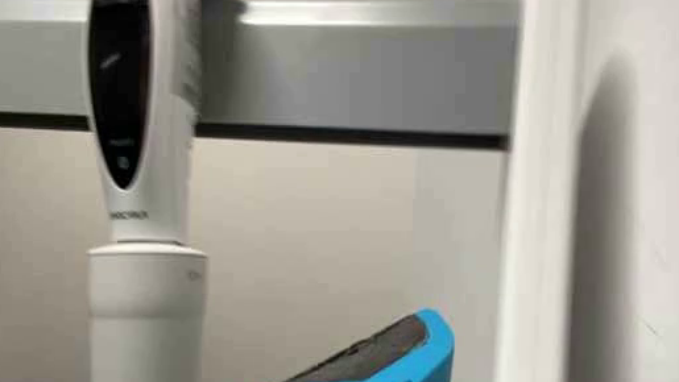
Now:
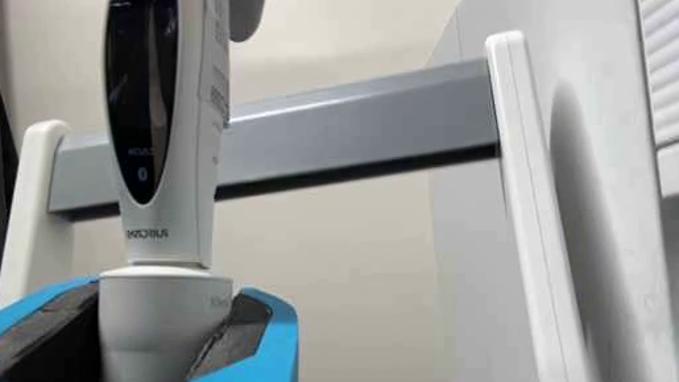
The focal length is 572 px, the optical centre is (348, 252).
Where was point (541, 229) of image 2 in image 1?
[539, 279]
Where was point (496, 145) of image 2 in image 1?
[505, 137]
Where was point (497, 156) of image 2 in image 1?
[503, 149]
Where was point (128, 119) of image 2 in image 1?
on the gripper
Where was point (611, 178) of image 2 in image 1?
[654, 217]
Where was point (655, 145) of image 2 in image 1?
out of view
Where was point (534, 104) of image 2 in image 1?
[574, 89]
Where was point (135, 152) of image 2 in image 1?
on the gripper
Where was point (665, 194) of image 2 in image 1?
out of view
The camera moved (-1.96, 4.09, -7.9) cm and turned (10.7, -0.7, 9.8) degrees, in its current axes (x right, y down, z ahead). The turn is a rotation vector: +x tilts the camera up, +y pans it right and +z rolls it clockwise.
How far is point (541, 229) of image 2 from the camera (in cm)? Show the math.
In image 1: (539, 279)
Lens distortion: small
Corrected for the turn = (539, 279) rotated by (-10.7, 0.7, -9.8) degrees = (562, 353)
Disparity in y = 353 - 229 = 124 px
Pixels from centre = 353 - 252 = 101 px
Depth = (focal length × move down - pixels from centre × move ahead) / disparity = (572 × 4.09 - 101 × (-7.9)) / 124 = (2339.48 - (-797.9)) / 124 = 3137.38 / 124 = 25.3 cm
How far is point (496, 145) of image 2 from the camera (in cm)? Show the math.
In image 1: (505, 137)
Lens distortion: small
Corrected for the turn = (505, 137) rotated by (-10.7, 0.7, -9.8) degrees = (496, 220)
Disparity in y = 220 - 145 = 75 px
Pixels from centre = 220 - 252 = -32 px
Depth = (focal length × move down - pixels from centre × move ahead) / disparity = (572 × 4.09 - (-32) × (-7.9)) / 75 = (2339.48 - 252.8) / 75 = 2086.68 / 75 = 27.8 cm
